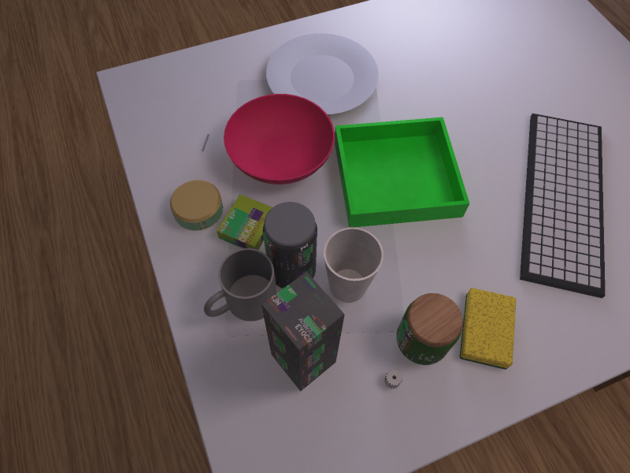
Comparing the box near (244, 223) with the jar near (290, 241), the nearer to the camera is the jar.
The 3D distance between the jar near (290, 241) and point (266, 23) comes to 204 centimeters.
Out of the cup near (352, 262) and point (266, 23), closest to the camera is the cup near (352, 262).
